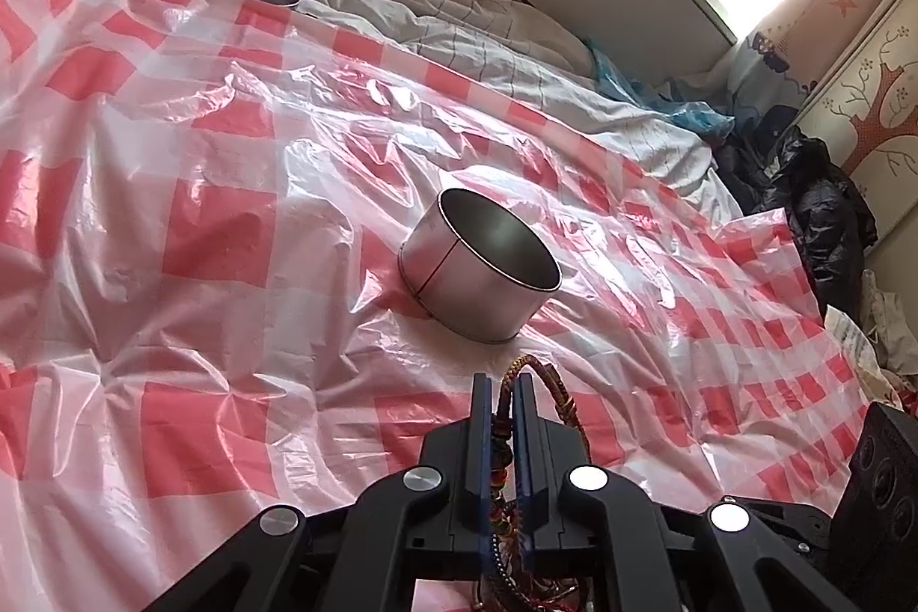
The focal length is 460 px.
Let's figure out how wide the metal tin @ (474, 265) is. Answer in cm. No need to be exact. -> approx. 9 centimetres
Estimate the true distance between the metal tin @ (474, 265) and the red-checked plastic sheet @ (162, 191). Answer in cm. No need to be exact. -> approx. 17 centimetres
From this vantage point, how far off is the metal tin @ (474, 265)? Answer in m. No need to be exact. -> approx. 0.26 metres
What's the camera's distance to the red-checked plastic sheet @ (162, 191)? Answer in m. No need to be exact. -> approx. 0.18 metres
